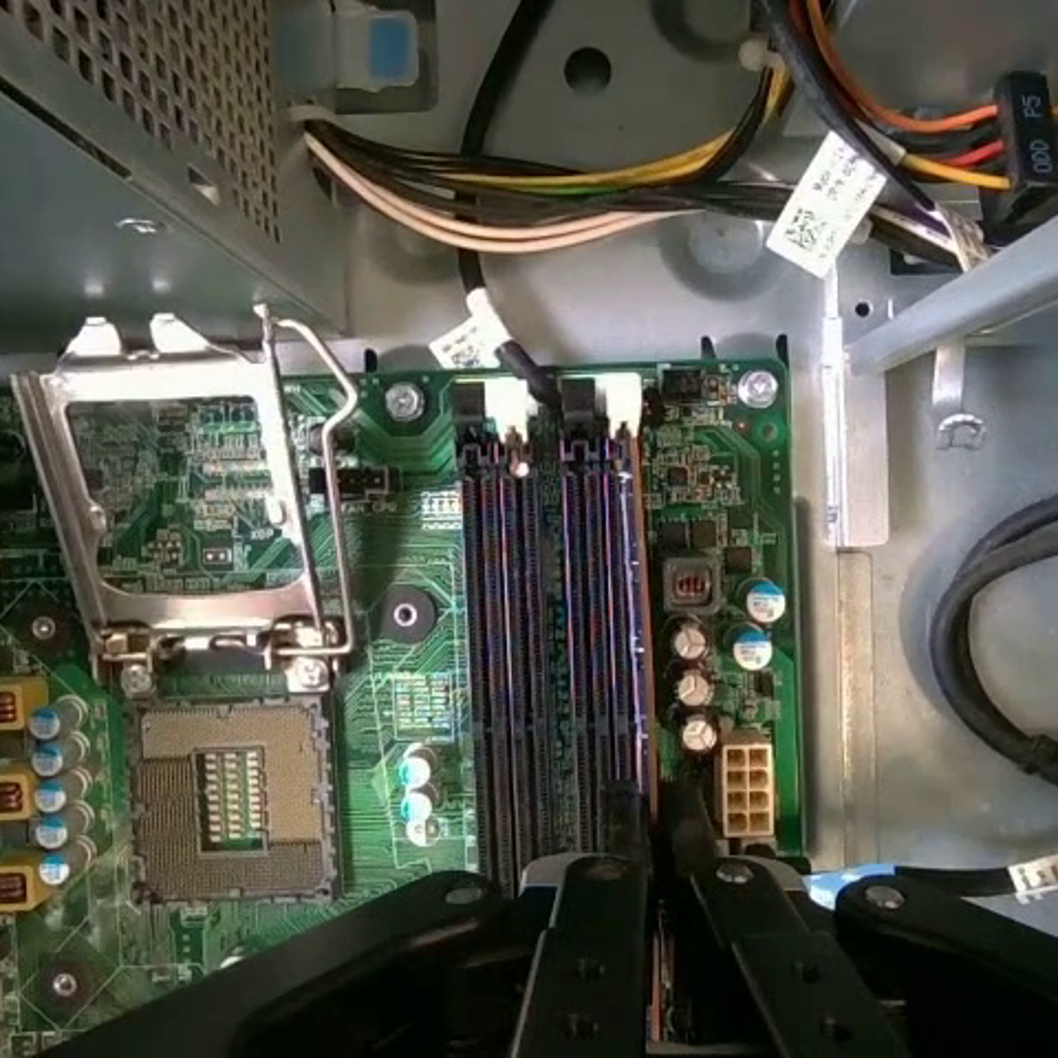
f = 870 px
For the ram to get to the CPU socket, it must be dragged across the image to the left.
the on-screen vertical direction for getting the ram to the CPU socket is down
